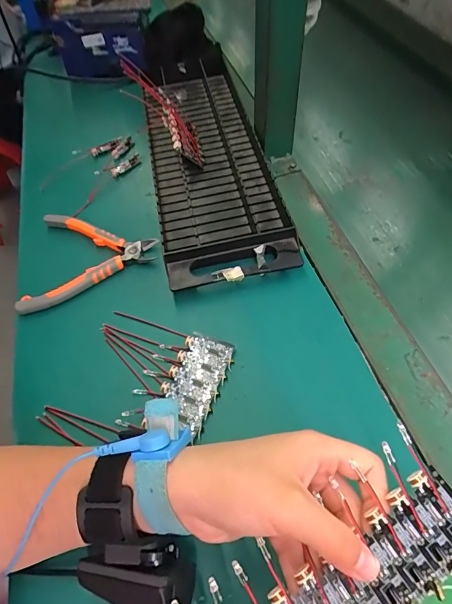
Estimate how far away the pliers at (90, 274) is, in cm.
41.4
